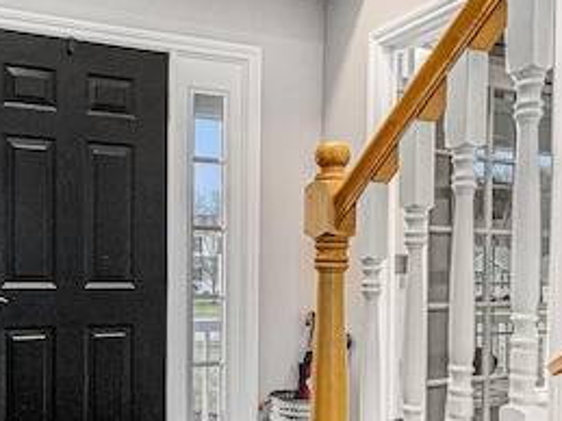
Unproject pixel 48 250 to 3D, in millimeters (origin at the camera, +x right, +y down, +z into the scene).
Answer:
(-941, 163, 2565)

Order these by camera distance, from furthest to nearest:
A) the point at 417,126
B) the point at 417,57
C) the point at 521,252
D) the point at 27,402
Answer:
the point at 417,57
the point at 27,402
the point at 417,126
the point at 521,252

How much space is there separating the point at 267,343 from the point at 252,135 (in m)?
0.96

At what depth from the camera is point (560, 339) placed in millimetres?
2162

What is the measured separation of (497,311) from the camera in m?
3.31

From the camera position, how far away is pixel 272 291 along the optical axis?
10.2ft

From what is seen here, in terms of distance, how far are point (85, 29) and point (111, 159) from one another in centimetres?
55

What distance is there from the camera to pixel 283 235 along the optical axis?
314 centimetres

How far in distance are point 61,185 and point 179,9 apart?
945mm

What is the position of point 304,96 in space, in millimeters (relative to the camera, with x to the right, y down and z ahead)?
(91, -539, 3225)

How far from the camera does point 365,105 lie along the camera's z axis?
9.89 feet

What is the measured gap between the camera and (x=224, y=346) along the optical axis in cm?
300

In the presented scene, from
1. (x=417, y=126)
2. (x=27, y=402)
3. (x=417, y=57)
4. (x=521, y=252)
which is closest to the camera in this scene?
(x=521, y=252)

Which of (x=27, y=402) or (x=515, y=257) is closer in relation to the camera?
(x=515, y=257)

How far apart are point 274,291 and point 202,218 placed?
1.59ft

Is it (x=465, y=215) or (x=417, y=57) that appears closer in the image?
(x=465, y=215)

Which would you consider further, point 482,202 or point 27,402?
point 482,202

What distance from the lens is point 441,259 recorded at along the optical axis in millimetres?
3175

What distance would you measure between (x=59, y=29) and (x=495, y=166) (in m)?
2.10

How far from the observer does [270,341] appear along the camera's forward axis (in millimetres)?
3096

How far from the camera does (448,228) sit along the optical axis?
3.19m

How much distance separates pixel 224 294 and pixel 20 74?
1.29 metres

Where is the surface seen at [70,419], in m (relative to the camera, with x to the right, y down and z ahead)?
(-0.86, 0.85, 2.59)
